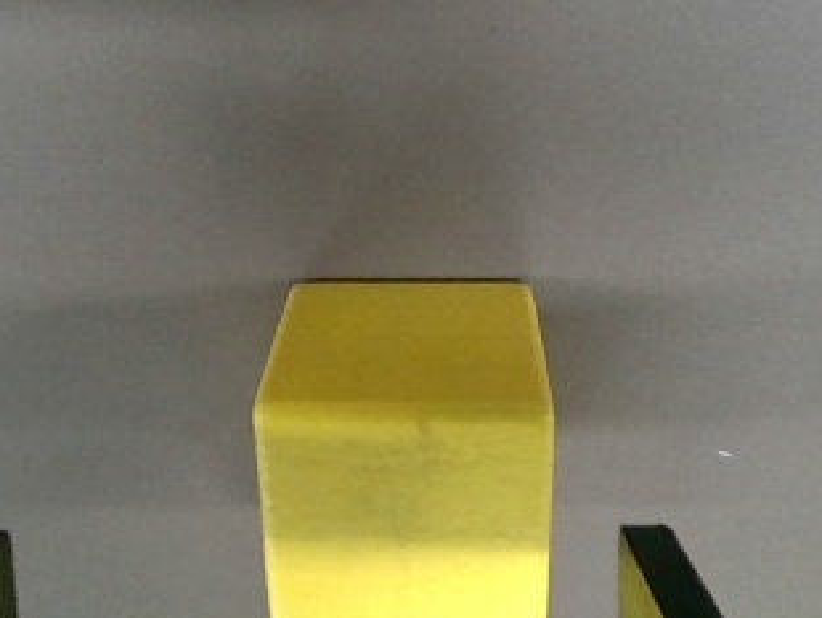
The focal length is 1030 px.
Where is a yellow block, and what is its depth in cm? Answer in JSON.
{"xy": [407, 420], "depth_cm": 16.2}
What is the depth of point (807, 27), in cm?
18.6
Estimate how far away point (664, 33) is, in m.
0.188
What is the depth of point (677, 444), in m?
0.216
